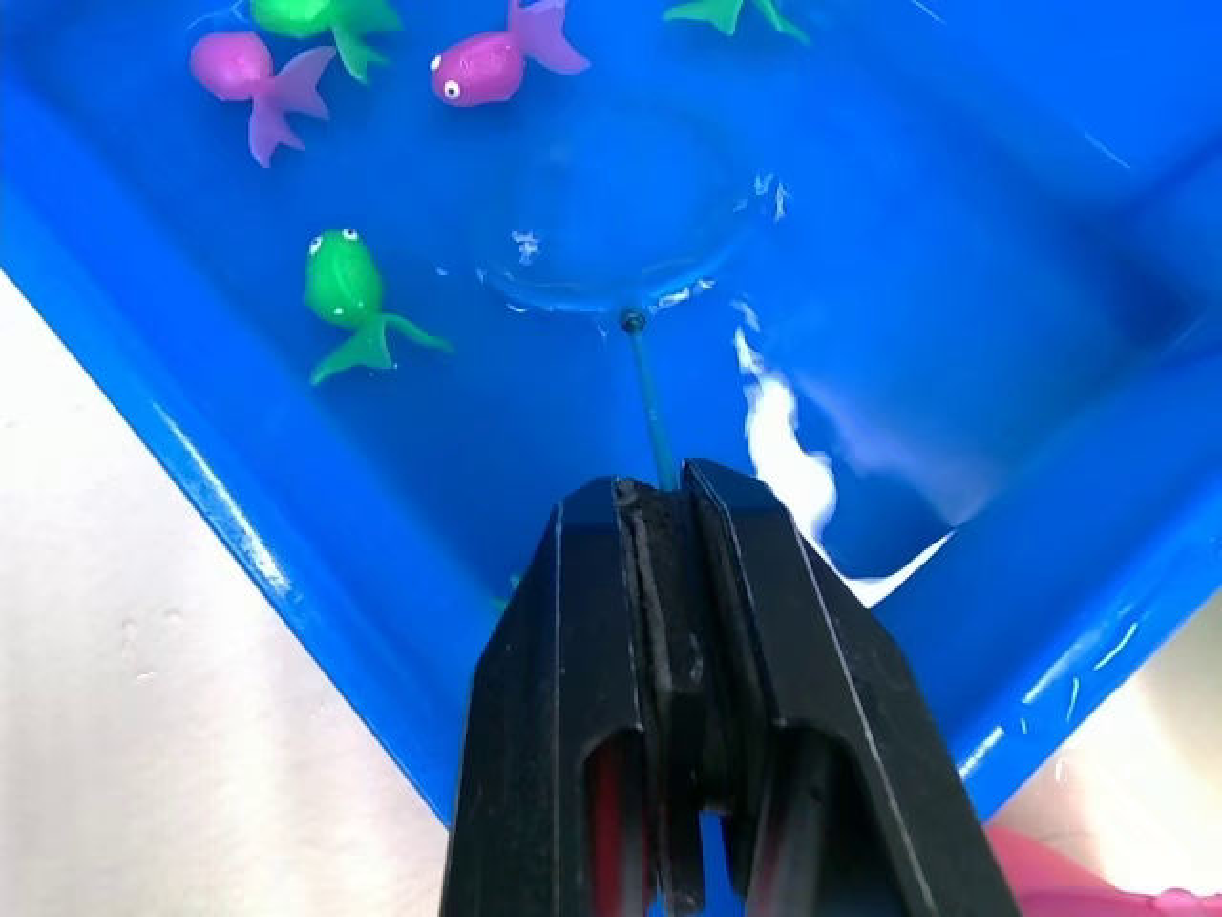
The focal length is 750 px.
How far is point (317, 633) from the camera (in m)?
0.102
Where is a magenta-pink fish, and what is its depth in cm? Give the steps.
Location: (231, 62)
Edge pixels: (251, 150), (264, 44)
Span in pixels = sqrt((264 - 251)^2 + (150 - 44)^2) = 107 px
Physical span ≈ 2.5 cm
Depth = focal length * physical span / span in pixels = 750 * 2.5 / 107 = 17.5 cm
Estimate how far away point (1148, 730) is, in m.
0.163
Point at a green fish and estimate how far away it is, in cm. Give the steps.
Location: (340, 272)
Edge pixels: (350, 230), (382, 368)
Span in pixels = sqrt((382 - 350)^2 + (368 - 230)^2) = 142 px
Physical span ≈ 2.9 cm
Depth = focal length * physical span / span in pixels = 750 * 2.9 / 142 = 15.3 cm
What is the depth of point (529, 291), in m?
0.158
